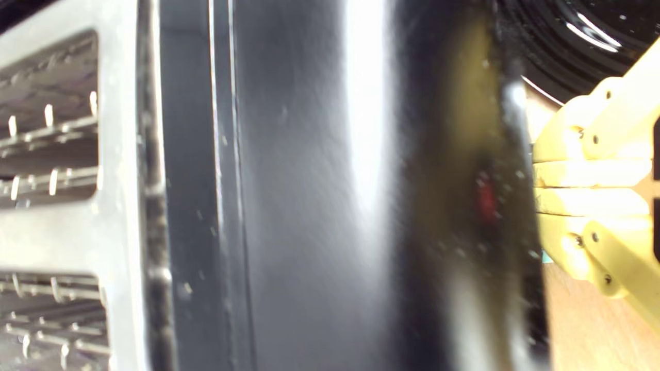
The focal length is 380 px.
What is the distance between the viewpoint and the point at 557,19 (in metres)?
0.318

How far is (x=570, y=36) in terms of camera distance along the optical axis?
0.313m

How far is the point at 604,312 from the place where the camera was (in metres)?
0.306

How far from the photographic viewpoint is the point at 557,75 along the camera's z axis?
0.312m

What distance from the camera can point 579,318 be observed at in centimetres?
31.5

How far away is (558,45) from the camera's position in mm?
315

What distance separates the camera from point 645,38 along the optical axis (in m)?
0.289

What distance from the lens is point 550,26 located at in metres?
0.319

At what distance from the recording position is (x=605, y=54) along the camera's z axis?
30.2 centimetres
